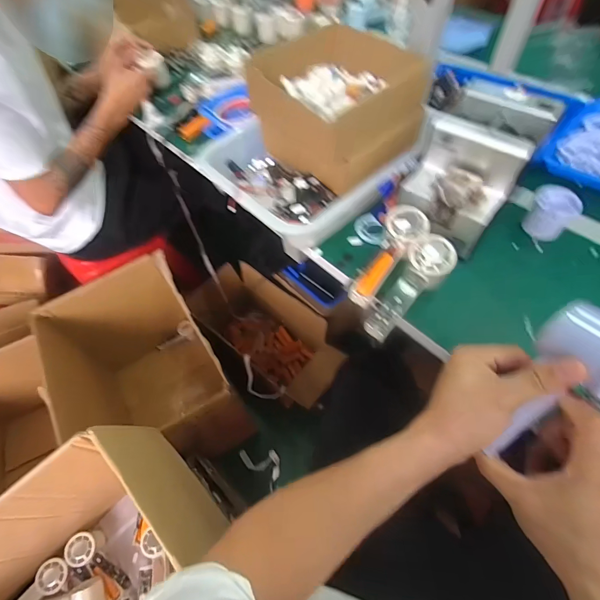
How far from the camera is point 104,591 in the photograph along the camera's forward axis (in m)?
0.65

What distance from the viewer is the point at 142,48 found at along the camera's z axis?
0.80 meters

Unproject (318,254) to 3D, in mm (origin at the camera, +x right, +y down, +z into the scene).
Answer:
(28, -72, 529)

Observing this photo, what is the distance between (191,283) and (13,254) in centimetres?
58.2

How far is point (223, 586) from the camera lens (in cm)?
28.8

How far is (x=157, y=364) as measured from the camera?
1.18 meters

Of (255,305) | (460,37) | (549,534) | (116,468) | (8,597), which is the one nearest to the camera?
(549,534)

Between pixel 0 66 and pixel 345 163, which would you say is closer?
pixel 345 163

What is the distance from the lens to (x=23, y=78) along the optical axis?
693 mm

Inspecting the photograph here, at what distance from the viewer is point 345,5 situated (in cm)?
93.7

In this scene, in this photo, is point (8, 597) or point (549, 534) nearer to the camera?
point (549, 534)

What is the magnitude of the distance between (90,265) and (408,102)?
0.95 meters

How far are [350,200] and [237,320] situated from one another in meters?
0.86

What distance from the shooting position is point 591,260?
0.48 m

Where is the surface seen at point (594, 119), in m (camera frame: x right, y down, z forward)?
(0.571, -0.351, 0.653)

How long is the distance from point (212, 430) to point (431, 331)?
0.56 m

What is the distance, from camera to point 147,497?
495 millimetres

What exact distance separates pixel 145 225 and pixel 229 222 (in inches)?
9.83

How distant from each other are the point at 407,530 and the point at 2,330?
1.36 m

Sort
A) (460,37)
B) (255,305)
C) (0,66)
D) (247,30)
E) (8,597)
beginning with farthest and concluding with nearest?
(255,305) > (247,30) > (460,37) > (8,597) > (0,66)

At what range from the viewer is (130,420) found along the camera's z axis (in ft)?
3.69

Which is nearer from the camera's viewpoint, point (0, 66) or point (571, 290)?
point (571, 290)

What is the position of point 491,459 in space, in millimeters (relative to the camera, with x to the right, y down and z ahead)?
(171, 143, 301)
